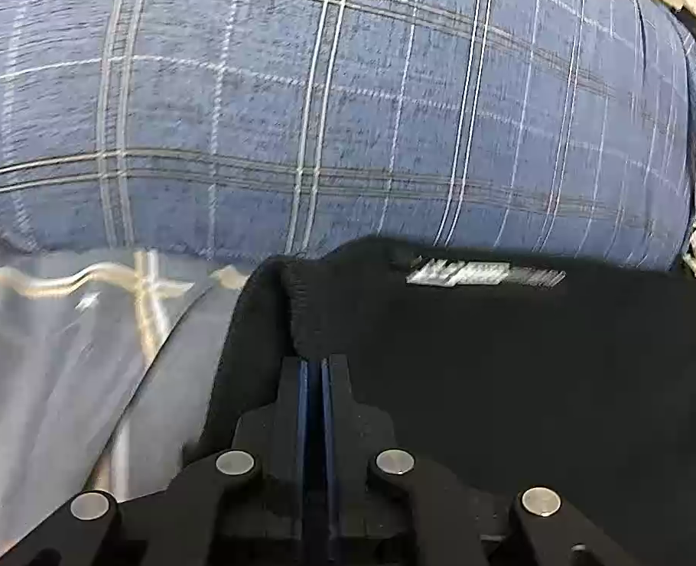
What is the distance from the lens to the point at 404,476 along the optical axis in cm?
7.7

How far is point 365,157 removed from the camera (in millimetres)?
388

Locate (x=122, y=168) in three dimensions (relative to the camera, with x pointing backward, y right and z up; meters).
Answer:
(-0.306, -0.163, 0.081)

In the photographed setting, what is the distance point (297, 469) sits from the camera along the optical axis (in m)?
0.080

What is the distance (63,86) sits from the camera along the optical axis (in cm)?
26.1

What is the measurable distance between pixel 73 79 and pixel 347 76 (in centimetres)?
21.1

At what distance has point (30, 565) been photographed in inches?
1.94

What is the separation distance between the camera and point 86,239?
0.326 meters

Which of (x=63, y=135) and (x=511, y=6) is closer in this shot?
(x=63, y=135)

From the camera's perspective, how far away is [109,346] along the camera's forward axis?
0.251m

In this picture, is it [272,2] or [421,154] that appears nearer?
[272,2]

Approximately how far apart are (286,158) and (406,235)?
148 millimetres

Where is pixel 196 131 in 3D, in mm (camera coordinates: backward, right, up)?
(-318, -110, 110)

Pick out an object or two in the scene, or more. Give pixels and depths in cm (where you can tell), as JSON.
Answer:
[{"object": "big blue plaid quilt", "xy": [258, 51], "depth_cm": 31.5}, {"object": "black pants", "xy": [525, 379]}]

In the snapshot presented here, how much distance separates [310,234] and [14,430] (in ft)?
0.931

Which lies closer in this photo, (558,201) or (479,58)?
(479,58)

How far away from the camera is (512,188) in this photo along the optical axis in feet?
1.561

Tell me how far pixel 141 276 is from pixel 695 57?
0.892 meters
